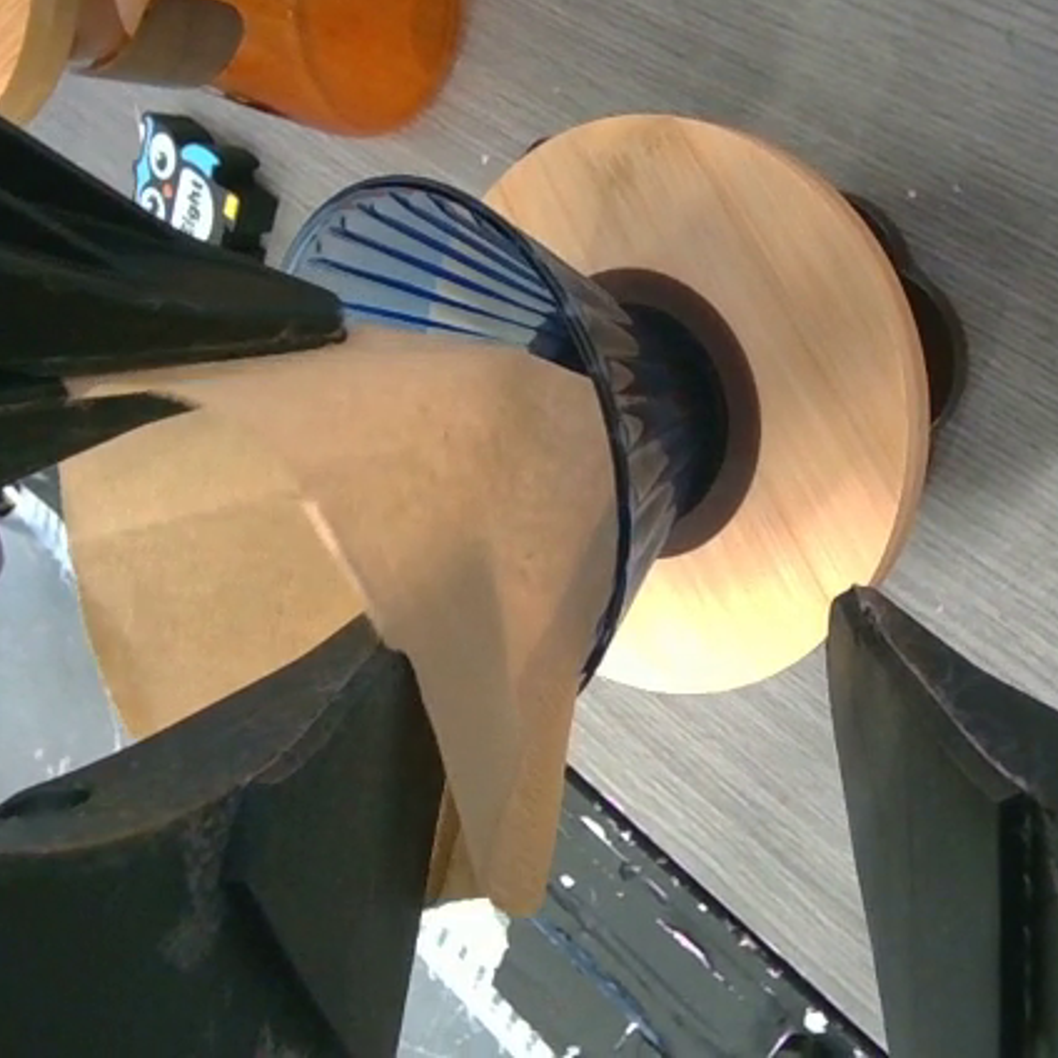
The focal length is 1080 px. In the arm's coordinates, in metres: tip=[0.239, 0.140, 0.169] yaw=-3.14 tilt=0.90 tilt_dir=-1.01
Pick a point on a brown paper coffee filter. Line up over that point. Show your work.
Brown paper coffee filter: at (378, 477)
Spot straight below the gripper: (833, 526)
Offset right in the image: about -0.014 m
Offset up in the image: about 0.021 m
Image right, in the arm's axes = (cos(yaw), sin(yaw)) = (cos(-3.14), sin(-3.14)) = (-1.000, -0.002)
Image up, in the arm's axes = (-sin(yaw), cos(yaw)) = (0.002, -1.000)
Move = offset right * image right + offset up * image up = -0.014 * (-1.000, -0.002) + 0.021 * (0.002, -1.000) = (0.014, -0.021) m
New position = tip + move = (0.239, 0.140) + (0.014, -0.021) = (0.253, 0.119) m
Length of the move = sqrt(0.014^2 + (-0.021)^2) = 0.025 m
Lined up to begin with (within 0.02 m)? 0.025 >= 0.02, so no
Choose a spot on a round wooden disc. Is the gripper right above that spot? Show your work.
Round wooden disc: at (657, 195)
Spot straight below the gripper: (833, 526)
Offset right in the image: about -0.038 m
Offset up in the image: about 0.062 m
Image right, in the arm's axes = (cos(yaw), sin(yaw)) = (cos(-3.14), sin(-3.14)) = (-1.000, -0.002)
Image up, in the arm's axes = (-sin(yaw), cos(yaw)) = (0.002, -1.000)
Move = offset right * image right + offset up * image up = -0.038 * (-1.000, -0.002) + 0.062 * (0.002, -1.000) = (0.038, -0.062) m
New position = tip + move = (0.239, 0.140) + (0.038, -0.062) = (0.277, 0.078) m
Length of the move = sqrt(0.038^2 + (-0.062)^2) = 0.073 m
Lined up (within 0.02 m)? 0.073 >= 0.02, so no
